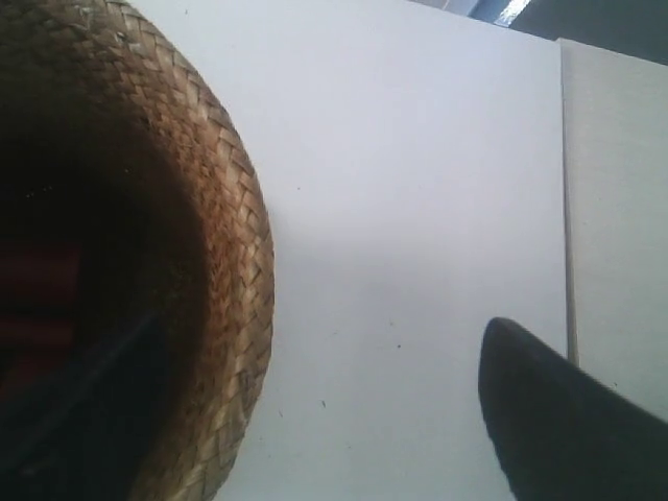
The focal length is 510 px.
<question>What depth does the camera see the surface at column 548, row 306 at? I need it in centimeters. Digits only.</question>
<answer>48.1</answer>
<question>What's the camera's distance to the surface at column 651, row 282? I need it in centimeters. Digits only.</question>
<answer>51.4</answer>
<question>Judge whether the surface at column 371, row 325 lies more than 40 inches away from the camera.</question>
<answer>no</answer>
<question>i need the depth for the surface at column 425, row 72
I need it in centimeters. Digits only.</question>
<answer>54.4</answer>
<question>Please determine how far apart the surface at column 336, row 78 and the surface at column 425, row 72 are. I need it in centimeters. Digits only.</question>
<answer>9.8</answer>
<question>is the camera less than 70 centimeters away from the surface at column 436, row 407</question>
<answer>yes</answer>
